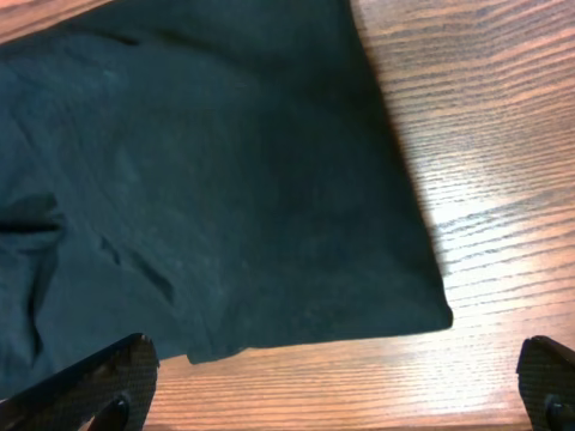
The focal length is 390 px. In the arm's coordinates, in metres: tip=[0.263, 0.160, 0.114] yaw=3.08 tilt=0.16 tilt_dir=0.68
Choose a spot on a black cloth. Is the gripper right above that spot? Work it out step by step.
Black cloth: at (187, 205)
Where the gripper would land: (365, 164)
Gap right in the picture ~ -0.100 m
Gap up in the picture ~ -0.030 m
Picture right, in the arm's axes = (cos(yaw), sin(yaw)) = (cos(3.08), sin(3.08)) = (-0.998, 0.062)
Picture up, in the arm's axes = (-sin(yaw), cos(yaw)) = (-0.062, -0.998)
Move = gap right * picture right + gap up * picture up = -0.100 * (-0.998, 0.062) + (-0.030) * (-0.062, -0.998) = (0.102, 0.024) m
Goal = tip + move = (0.263, 0.160) + (0.102, 0.024) = (0.365, 0.184) m
Length of the move = sqrt(0.102**2 + 0.024**2) = 0.105 m
Lined up (within 0.02 m)? 0.105 >= 0.02, so no
